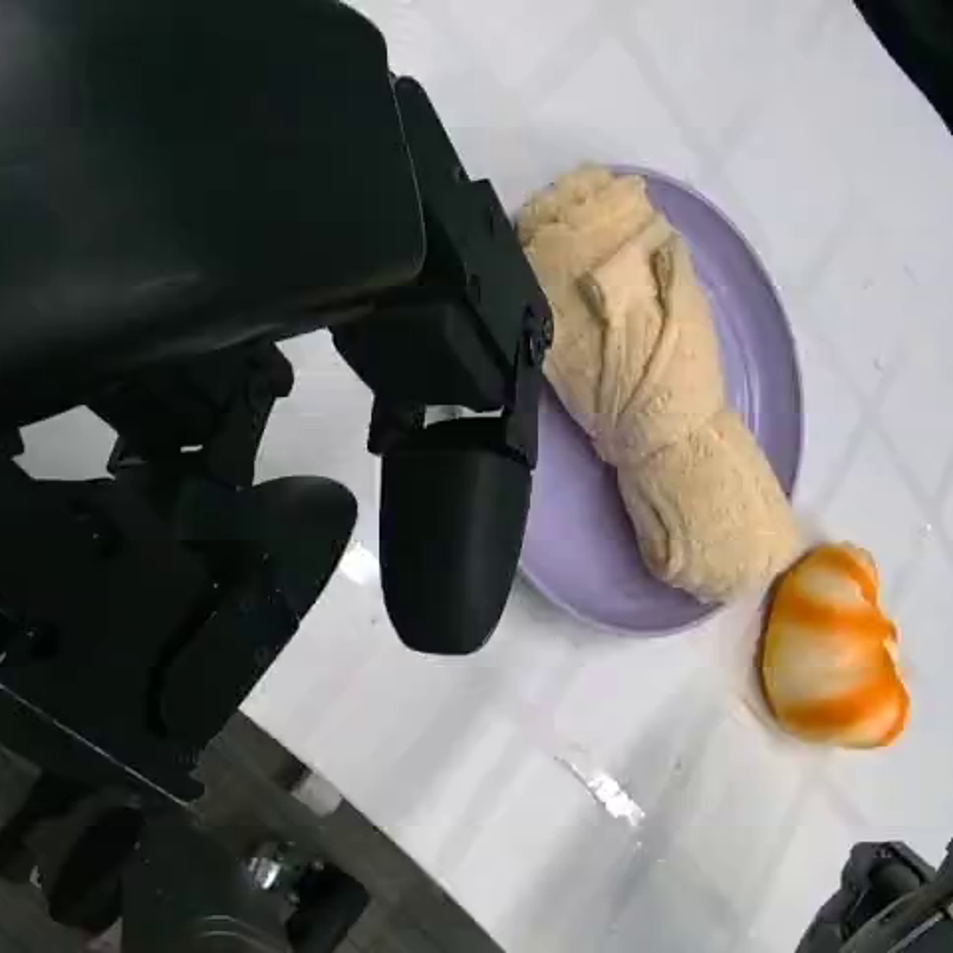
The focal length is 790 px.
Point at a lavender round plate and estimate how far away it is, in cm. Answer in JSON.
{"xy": [578, 556], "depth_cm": 33.0}
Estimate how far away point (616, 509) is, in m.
0.342
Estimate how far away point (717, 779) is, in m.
0.377
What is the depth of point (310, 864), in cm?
95.1
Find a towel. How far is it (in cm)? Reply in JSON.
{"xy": [632, 362], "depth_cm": 29.2}
